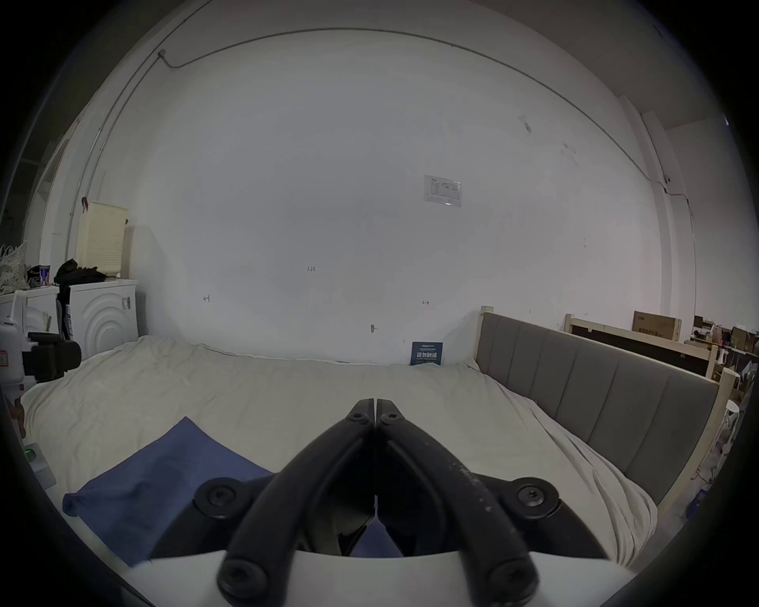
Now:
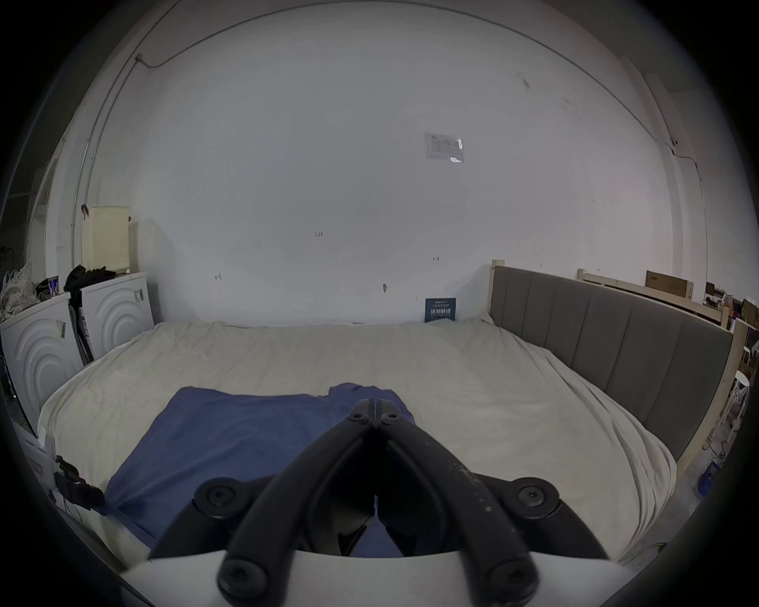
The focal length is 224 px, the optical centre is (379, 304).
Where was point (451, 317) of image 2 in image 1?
[437, 362]
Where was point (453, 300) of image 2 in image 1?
[440, 344]
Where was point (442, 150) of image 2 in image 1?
[440, 193]
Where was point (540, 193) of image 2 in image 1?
[532, 240]
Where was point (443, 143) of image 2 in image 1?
[442, 186]
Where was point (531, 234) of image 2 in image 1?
[521, 280]
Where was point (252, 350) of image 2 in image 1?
[234, 381]
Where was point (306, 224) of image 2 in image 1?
[299, 257]
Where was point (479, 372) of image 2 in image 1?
[462, 422]
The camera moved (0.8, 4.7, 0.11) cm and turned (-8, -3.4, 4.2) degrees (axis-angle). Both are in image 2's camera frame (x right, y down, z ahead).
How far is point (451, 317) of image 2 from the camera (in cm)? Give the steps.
In image 1: (437, 362)
Lens distortion: small
With the camera's turn undone = (437, 362) rotated by (8, 3.4, -4.2) degrees = (453, 326)
Parallax in y = 326 - 317 = 9 px, too small to triangulate
Depth by eye ≈ 123.7 cm
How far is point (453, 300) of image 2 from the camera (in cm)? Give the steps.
In image 1: (440, 344)
Lens distortion: small
With the camera's turn undone = (440, 344) rotated by (8, 3.4, -4.2) degrees = (455, 308)
Parallax in y = 308 - 300 = 8 px, too small to triangulate
Depth by eye ≈ 121.6 cm
